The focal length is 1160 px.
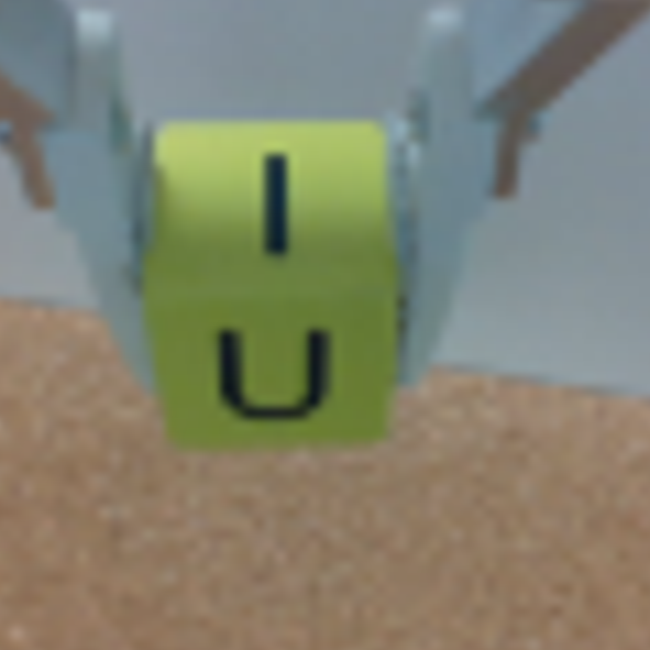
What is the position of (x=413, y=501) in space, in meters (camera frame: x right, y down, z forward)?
(0.034, 0.068, 0.450)

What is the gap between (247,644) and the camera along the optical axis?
1.301 feet

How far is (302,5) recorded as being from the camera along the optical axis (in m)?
0.429

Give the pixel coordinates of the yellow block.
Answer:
(280, 291)

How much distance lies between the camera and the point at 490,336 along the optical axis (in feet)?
1.630

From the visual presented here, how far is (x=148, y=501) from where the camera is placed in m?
0.436

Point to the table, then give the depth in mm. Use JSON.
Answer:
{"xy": [302, 589], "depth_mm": 415}

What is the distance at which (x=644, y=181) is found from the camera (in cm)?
44.7

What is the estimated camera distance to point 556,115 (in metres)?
0.432

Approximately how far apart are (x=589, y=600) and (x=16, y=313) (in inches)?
10.40

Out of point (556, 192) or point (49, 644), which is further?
point (556, 192)

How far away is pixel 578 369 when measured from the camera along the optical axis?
0.503 meters

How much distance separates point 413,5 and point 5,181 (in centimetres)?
18.0

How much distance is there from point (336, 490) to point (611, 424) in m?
0.128

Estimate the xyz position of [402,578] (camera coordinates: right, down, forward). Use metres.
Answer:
(0.028, 0.092, 0.424)

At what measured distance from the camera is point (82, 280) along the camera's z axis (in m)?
0.497

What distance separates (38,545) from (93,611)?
0.035 meters
